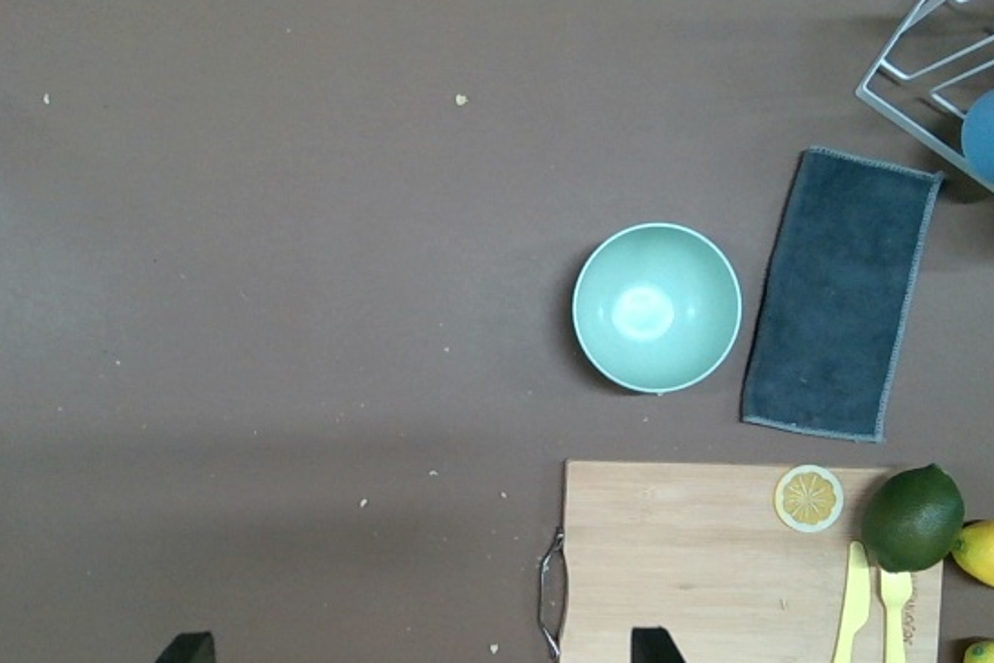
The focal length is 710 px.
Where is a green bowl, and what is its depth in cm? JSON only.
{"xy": [656, 295], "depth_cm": 59.2}
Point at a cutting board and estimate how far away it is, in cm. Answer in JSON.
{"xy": [676, 545], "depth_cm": 60.3}
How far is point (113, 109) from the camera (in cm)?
60.1
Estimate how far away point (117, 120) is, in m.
0.601
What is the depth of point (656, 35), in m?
0.594
